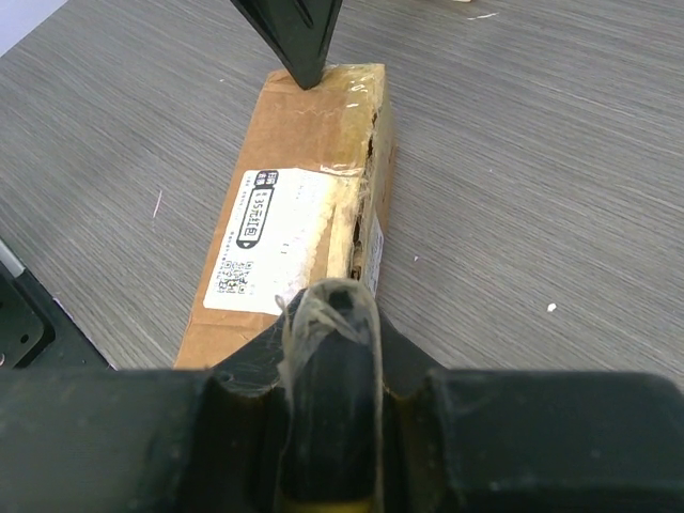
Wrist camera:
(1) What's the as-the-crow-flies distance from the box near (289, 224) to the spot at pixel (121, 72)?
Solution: They're about 0.317 m apart.
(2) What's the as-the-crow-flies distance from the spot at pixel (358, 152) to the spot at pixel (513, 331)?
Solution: They're about 0.129 m apart.
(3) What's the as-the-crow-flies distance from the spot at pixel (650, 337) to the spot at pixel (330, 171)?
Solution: They're about 0.186 m apart.
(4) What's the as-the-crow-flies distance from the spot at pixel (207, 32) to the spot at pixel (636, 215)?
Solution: They're about 0.386 m apart.
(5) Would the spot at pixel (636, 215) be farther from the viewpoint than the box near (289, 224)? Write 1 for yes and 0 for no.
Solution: 1
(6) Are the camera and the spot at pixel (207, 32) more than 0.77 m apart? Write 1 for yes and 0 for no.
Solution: 0
